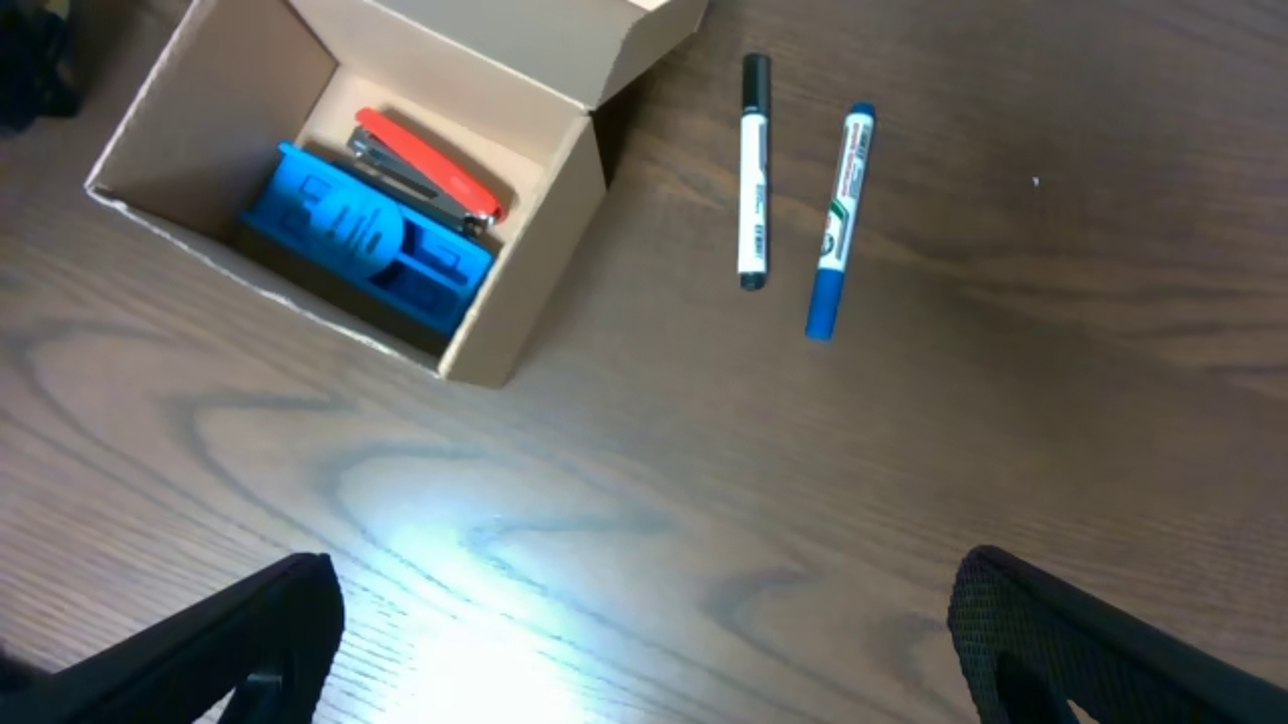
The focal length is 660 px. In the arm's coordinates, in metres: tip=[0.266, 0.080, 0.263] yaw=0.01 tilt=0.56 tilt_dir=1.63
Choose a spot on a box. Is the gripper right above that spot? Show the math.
Box: pixel (494, 71)
Where the gripper would land: (654, 486)
Error right in the image ≈ -0.073 m
Error up in the image ≈ 0.192 m
Image right, in the arm's axes = (cos(yaw), sin(yaw)) = (cos(0.01), sin(0.01)) = (1.000, 0.010)
Image up, in the arm's axes = (-sin(yaw), cos(yaw)) = (-0.010, 1.000)
Move = error right × image right + error up × image up = -0.073 × (1.000, 0.010) + 0.192 × (-0.010, 1.000) = (-0.075, 0.191) m
Goal = tip + move = (0.266, 0.080) + (-0.075, 0.191) = (0.191, 0.271) m
Distance to move = √((-0.075)² + 0.191²) = 0.205 m
Lined up (within 0.02 m)? 0.205 ≥ 0.02, so no
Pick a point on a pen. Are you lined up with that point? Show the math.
Pen: pixel (753, 230)
Where the gripper would land: (654, 486)
Error right in the image ≈ 0.054 m
Error up in the image ≈ 0.143 m
Image right, in the arm's axes = (cos(yaw), sin(yaw)) = (cos(0.01), sin(0.01)) = (1.000, 0.010)
Image up, in the arm's axes = (-sin(yaw), cos(yaw)) = (-0.010, 1.000)
Move = error right × image right + error up × image up = 0.054 × (1.000, 0.010) + 0.143 × (-0.010, 1.000) = (0.053, 0.144) m
Goal = tip + move = (0.266, 0.080) + (0.053, 0.144) = (0.319, 0.224) m
Distance to move = √(0.053² + 0.144²) = 0.153 m
Lined up (within 0.02 m)? 0.153 ≥ 0.02, so no
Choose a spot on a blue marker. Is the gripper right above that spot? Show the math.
Blue marker: pixel (860, 121)
Where the gripper would land: (654, 486)
Error right in the image ≈ 0.117 m
Error up in the image ≈ 0.208 m
Image right, in the arm's axes = (cos(yaw), sin(yaw)) = (cos(0.01), sin(0.01)) = (1.000, 0.010)
Image up, in the arm's axes = (-sin(yaw), cos(yaw)) = (-0.010, 1.000)
Move = error right × image right + error up × image up = 0.117 × (1.000, 0.010) + 0.208 × (-0.010, 1.000) = (0.115, 0.209) m
Goal = tip + move = (0.266, 0.080) + (0.115, 0.209) = (0.381, 0.289) m
Distance to move = √(0.115² + 0.209²) = 0.239 m
Lined up (within 0.02 m)? 0.239 ≥ 0.02, so no
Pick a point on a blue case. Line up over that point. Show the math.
Blue case: pixel (325, 214)
Where the gripper would land: (654, 486)
Error right in the image ≈ -0.184 m
Error up in the image ≈ 0.149 m
Image right, in the arm's axes = (cos(yaw), sin(yaw)) = (cos(0.01), sin(0.01)) = (1.000, 0.010)
Image up, in the arm's axes = (-sin(yaw), cos(yaw)) = (-0.010, 1.000)
Move = error right × image right + error up × image up = -0.184 × (1.000, 0.010) + 0.149 × (-0.010, 1.000) = (-0.185, 0.147) m
Goal = tip + move = (0.266, 0.080) + (-0.185, 0.147) = (0.081, 0.227) m
Distance to move = √((-0.185)² + 0.147²) = 0.236 m
Lined up to begin with (within 0.02 m)? 0.236 ≥ 0.02, so no
